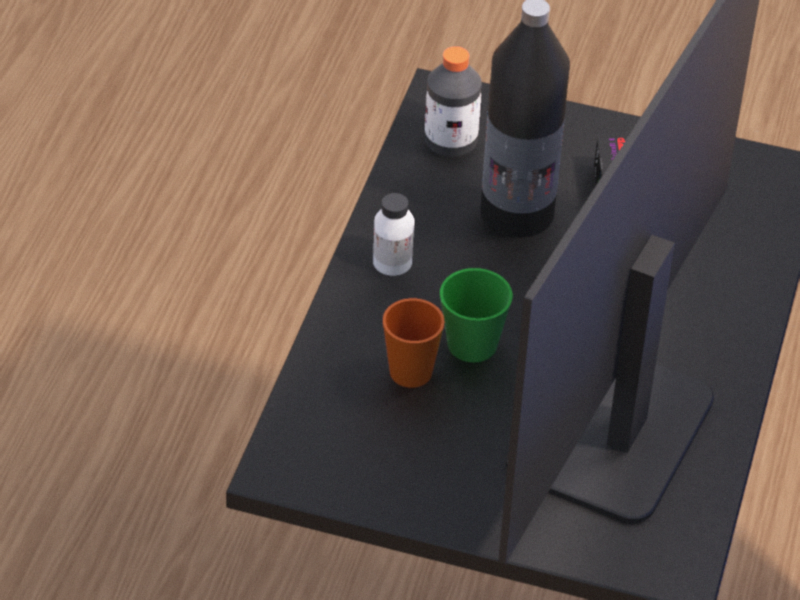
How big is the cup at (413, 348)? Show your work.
Physical size ≈ 9.6 cm
Edges: (413, 299), (413, 386)
Size in pixels = 386 - 299 = 87 px
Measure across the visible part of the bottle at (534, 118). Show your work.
Physical size ≈ 8.6 cm
Edges: (487, 115), (563, 121)
Size in pixels = √((563 - 487)² + (121 - 115)²) = 76 px
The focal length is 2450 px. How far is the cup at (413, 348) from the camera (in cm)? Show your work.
Distance from the camera = focal length · physical size / size in pixels = 2450 · 9.6 / 87 = 270.3 cm
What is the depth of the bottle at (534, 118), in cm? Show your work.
Distance from the camera = focal length · physical size / size in pixels = 2450 · 8.6 / 76 = 277.2 cm
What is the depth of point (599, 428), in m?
2.666
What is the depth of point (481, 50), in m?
4.535
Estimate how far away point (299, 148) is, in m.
4.334
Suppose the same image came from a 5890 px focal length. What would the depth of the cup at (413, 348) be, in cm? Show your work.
Distance from the camera = focal length · physical size / size in pixels = 5890 · 9.6 / 87 = 649.9 cm
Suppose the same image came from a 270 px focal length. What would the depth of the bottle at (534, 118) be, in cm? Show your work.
Distance from the camera = focal length · physical size / size in pixels = 270 · 8.6 / 76 = 30.6 cm
